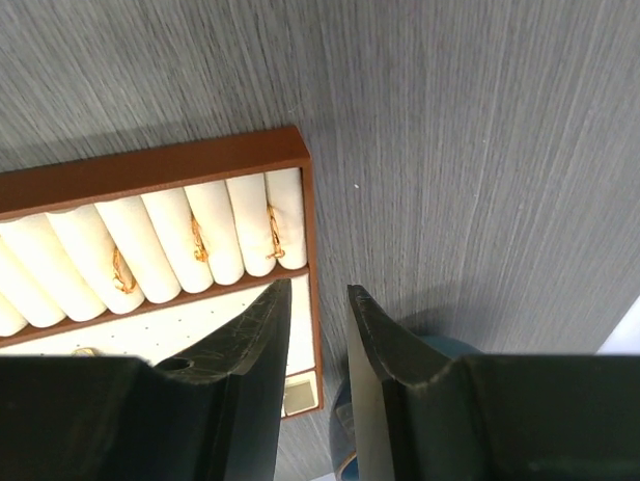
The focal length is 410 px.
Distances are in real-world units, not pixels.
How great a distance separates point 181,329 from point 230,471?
0.131 meters

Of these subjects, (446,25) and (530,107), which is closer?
(446,25)

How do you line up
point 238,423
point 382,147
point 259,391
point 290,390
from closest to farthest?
point 238,423, point 259,391, point 382,147, point 290,390

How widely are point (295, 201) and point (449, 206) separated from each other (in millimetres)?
98

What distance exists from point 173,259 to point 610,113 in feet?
0.719

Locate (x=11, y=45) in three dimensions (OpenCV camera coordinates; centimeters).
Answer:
(-8.8, -5.6, 11.6)

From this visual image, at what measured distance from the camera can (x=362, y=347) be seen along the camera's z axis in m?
0.088

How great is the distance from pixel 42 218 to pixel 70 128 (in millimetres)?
31

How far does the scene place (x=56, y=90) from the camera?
0.127 meters

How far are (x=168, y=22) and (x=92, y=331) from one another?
0.416ft

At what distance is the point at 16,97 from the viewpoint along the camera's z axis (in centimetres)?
12.5

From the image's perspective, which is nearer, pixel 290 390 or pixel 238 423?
pixel 238 423

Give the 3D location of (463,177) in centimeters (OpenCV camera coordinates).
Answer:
(7.2, -3.2, 20.3)

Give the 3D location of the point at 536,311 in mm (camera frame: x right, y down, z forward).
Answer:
(181, 59, 335)

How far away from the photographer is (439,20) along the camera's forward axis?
0.476ft

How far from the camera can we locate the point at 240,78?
14.0 centimetres

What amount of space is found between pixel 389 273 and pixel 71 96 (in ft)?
0.584

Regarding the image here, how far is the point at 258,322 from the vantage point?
10.1 centimetres

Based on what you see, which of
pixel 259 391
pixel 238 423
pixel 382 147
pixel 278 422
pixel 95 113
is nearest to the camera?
pixel 238 423

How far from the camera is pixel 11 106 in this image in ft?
0.416

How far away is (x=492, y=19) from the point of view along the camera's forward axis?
150 mm

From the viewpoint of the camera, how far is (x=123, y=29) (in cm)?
12.1

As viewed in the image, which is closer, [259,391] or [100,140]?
[259,391]
